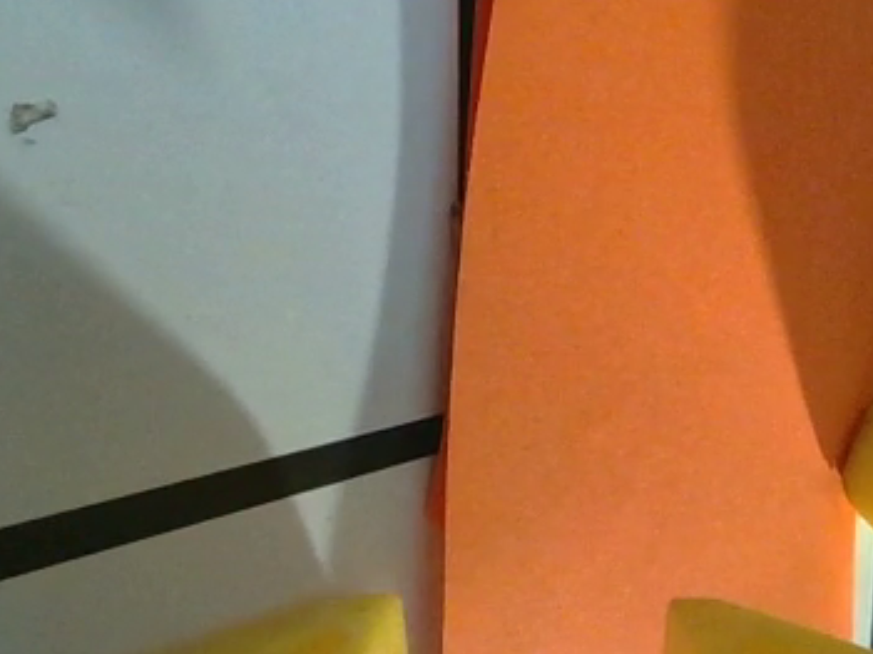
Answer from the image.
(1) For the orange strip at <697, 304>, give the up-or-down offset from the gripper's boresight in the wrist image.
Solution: 1.5 cm up.
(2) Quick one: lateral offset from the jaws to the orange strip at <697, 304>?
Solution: 2.1 cm right.
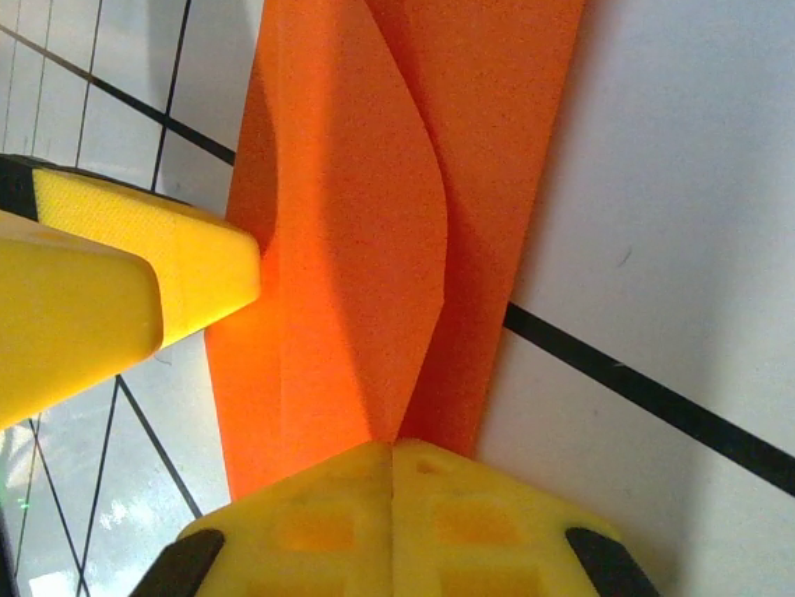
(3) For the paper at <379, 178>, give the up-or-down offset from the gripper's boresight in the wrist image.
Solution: 4.1 cm up.
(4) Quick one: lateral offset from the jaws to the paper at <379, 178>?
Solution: 0.2 cm left.
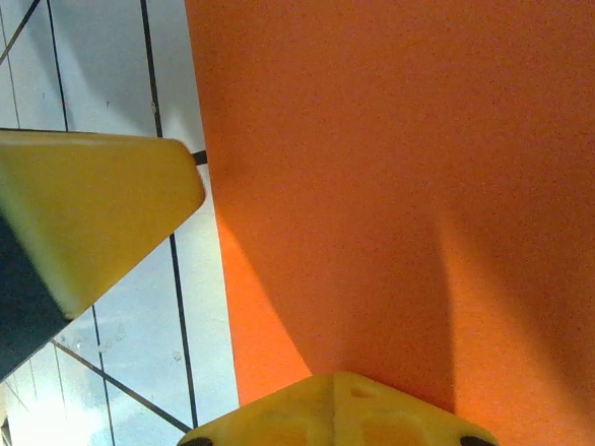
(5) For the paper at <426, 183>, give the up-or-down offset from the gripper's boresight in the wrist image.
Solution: 5.0 cm up.
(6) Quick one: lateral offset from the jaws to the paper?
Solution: 1.7 cm right.
